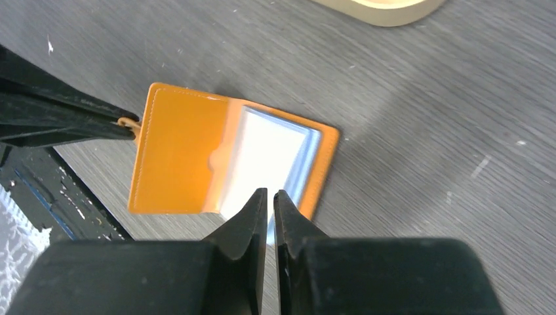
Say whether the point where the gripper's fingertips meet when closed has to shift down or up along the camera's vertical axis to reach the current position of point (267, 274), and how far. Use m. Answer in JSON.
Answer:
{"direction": "down", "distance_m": 0.082}

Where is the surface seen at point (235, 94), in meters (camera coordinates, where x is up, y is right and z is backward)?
(0.055, -0.032, -0.237)

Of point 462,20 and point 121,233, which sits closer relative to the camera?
point 462,20

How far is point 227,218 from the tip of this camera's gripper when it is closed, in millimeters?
114

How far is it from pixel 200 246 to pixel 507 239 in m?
0.21

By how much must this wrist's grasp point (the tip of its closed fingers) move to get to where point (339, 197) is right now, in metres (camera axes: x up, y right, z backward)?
(-0.009, 0.052, -0.065)

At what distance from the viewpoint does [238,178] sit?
9.43 inches

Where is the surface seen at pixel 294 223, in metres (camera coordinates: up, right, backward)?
(-0.021, 0.007, -0.095)

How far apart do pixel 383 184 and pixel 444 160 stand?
0.04 metres

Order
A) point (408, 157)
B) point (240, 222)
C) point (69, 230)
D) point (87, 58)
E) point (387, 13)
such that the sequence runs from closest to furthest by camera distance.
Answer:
point (240, 222), point (387, 13), point (408, 157), point (87, 58), point (69, 230)

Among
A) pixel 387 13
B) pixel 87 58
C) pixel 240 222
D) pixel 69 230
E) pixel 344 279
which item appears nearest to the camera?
pixel 344 279

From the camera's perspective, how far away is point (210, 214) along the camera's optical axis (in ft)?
0.86

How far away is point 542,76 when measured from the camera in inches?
6.34

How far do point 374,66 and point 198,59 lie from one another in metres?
0.15

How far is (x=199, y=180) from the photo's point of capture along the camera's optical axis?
23.8 cm

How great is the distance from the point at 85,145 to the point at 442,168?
35.0 centimetres

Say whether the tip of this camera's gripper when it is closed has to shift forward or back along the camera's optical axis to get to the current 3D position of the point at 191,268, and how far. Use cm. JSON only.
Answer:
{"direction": "back", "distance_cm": 11.5}

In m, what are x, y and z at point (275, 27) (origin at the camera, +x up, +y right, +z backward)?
(0.103, 0.001, -0.217)

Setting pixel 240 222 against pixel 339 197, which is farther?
pixel 339 197

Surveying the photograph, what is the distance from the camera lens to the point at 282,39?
21.6 cm

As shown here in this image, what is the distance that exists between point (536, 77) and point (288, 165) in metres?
0.16

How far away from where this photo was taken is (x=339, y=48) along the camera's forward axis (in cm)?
20.1

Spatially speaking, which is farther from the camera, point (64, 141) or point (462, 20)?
point (64, 141)

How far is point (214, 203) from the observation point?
0.827ft

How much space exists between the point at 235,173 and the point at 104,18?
21.1 centimetres

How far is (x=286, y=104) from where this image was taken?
221 mm

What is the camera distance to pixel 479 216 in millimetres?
181
